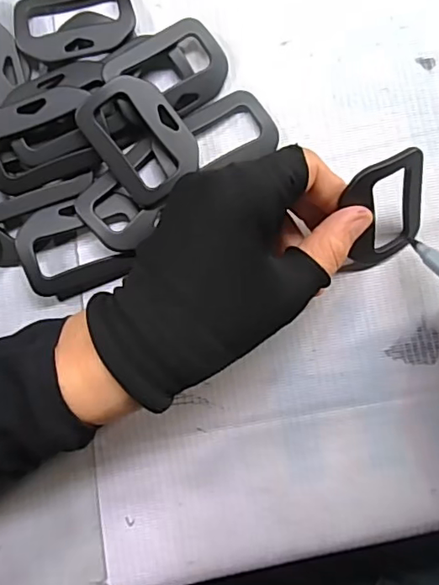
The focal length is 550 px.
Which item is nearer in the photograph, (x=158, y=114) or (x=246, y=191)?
(x=246, y=191)

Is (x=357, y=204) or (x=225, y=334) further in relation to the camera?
(x=357, y=204)

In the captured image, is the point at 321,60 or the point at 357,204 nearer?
the point at 357,204

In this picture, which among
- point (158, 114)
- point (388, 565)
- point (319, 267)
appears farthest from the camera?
point (388, 565)

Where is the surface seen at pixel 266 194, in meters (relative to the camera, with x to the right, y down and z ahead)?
(0.018, -0.037, 0.203)

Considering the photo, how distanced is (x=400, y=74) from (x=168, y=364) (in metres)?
0.19

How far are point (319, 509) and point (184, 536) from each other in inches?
2.52

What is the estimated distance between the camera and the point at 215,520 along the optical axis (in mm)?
276

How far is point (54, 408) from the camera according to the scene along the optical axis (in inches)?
8.41

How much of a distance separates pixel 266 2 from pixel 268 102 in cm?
5.5

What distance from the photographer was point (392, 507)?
276 millimetres

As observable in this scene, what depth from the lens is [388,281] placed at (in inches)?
10.79

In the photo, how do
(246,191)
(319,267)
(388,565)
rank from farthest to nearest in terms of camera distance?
(388,565) > (319,267) > (246,191)

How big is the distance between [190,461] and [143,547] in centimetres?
4.4

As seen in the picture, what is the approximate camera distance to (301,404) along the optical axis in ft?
0.90

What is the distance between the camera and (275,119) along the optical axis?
0.894 ft

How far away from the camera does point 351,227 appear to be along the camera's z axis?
0.23 meters

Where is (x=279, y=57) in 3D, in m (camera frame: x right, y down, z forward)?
(0.032, -0.123, 0.273)

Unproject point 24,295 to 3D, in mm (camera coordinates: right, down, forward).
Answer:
(-96, 0, 272)

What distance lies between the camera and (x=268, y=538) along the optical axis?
0.28 m

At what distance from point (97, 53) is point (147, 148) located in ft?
0.18

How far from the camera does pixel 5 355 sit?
0.720 feet

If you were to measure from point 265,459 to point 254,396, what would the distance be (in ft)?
0.10
